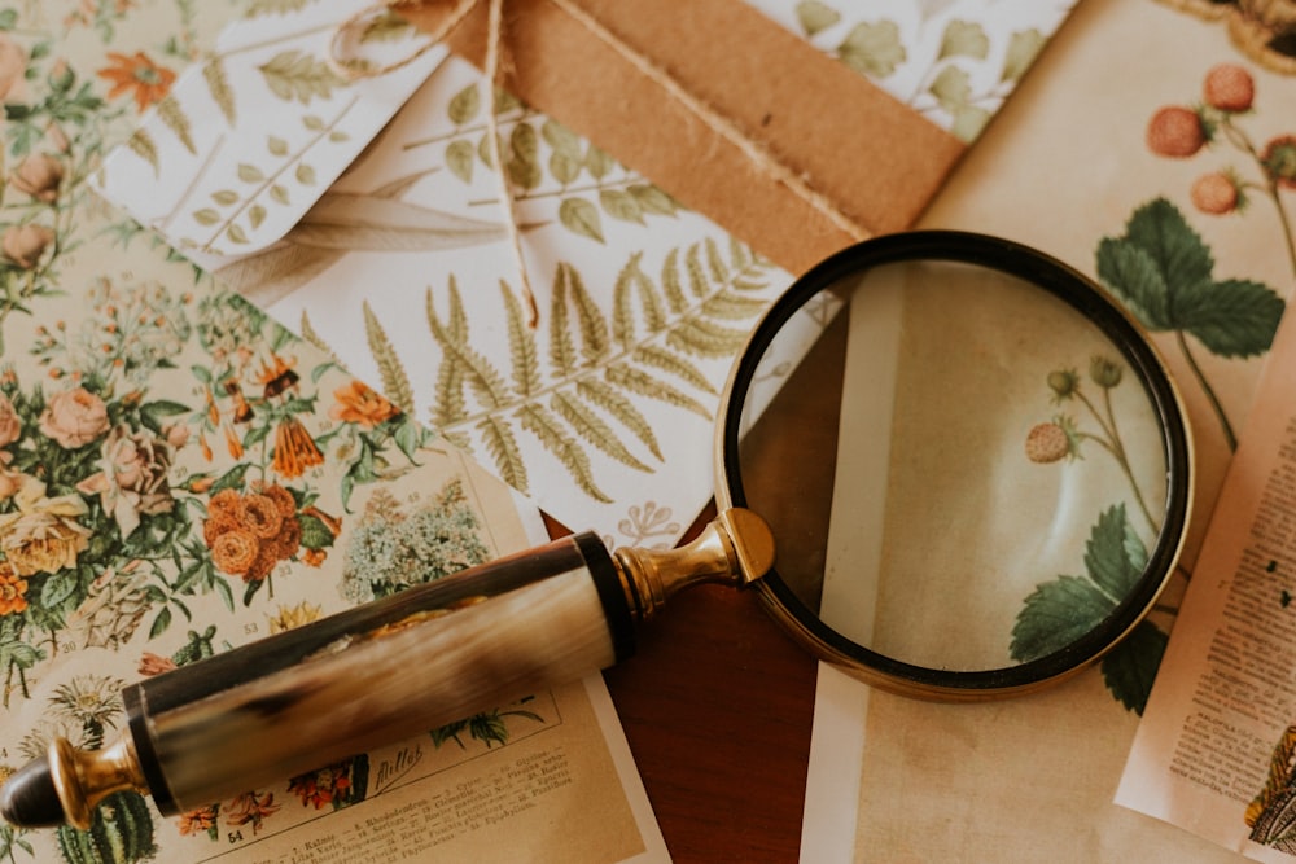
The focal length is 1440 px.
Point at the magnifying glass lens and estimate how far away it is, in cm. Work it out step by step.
Pixel: (958, 469)
Edge pixels: (775, 310), (1137, 621)
Apparent size = √((1137 − 775)² + (621 − 310)²) = 477 px
True size ≈ 9.8 cm
Distance from the camera = focal length × true size / apparent size = 1440 × 9.8 / 477 = 29.6 cm
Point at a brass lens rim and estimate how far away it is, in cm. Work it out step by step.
Pixel: (1132, 355)
Edge pixels: (929, 231), (1015, 693)
Apparent size = √((1015 − 929)² + (693 − 231)²) = 470 px
True size ≈ 9.6 cm
Distance from the camera = focal length × true size / apparent size = 1440 × 9.6 / 470 = 29.4 cm
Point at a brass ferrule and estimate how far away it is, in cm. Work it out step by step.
Pixel: (697, 561)
Edge pixels: (622, 588), (773, 535)
Apparent size = √((773 − 622)² + (588 − 535)²) = 160 px
True size ≈ 3.1 cm
Distance from the camera = focal length × true size / apparent size = 1440 × 3.1 / 160 = 27.9 cm
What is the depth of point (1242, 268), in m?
0.326
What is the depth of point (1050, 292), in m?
0.302
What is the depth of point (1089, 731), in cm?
30.8
